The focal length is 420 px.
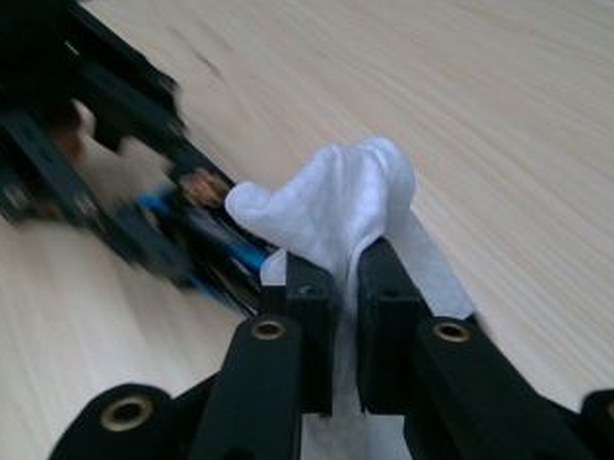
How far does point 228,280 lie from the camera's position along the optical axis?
17.4 centimetres

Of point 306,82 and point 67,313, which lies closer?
point 67,313

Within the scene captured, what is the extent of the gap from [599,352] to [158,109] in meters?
0.22

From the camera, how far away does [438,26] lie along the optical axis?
35.6 cm

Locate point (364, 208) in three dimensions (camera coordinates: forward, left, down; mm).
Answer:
(98, -13, -5)

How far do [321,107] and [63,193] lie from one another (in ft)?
0.63

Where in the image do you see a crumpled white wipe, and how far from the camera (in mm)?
(339, 202), 97 mm

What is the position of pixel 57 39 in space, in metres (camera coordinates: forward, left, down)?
(0.175, 0.106, -0.081)

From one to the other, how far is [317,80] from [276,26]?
89 millimetres

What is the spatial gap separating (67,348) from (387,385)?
0.18 metres

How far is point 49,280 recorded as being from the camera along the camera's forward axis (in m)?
0.22

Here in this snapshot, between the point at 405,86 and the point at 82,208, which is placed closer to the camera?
the point at 82,208

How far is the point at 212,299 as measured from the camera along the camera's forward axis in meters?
0.21

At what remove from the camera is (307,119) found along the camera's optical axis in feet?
0.95

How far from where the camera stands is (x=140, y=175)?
265 millimetres

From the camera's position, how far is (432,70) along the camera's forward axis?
31.9 centimetres

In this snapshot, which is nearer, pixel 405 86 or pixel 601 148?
pixel 601 148

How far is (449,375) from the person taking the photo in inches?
2.28
